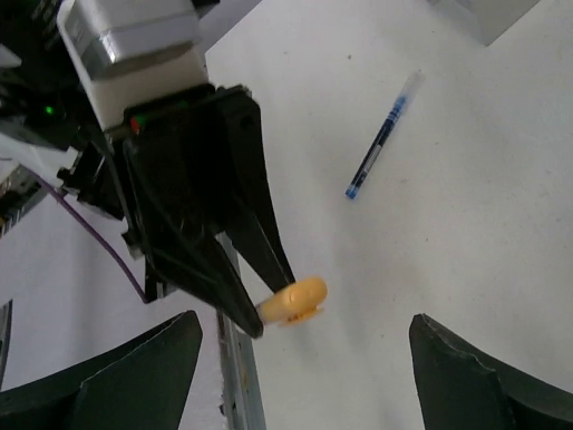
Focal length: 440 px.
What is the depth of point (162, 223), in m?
0.235
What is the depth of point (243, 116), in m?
0.223
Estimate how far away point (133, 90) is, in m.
0.201
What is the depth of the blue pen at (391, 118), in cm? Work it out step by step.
Actual size ≈ 14.6 cm
Opposite edges: (348, 196), (418, 72)
Size in pixels = √((418 − 348)² + (196 − 72)²) = 142 px
Depth = focal length × actual size / size in pixels = 440 × 14.6 / 142 = 45.2 cm
